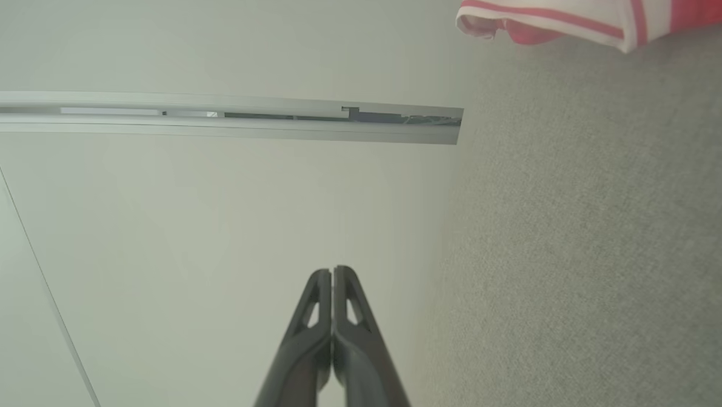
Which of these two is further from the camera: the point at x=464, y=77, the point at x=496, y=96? the point at x=464, y=77
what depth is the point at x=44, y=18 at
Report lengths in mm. 657 mm
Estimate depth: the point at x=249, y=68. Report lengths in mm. 717 mm
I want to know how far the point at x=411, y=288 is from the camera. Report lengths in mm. 907 mm
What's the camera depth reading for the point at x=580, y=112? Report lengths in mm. 228 mm
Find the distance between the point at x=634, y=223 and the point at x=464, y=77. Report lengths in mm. 601 mm
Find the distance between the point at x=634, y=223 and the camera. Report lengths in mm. 182 mm
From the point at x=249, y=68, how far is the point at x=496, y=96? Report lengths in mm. 526 mm
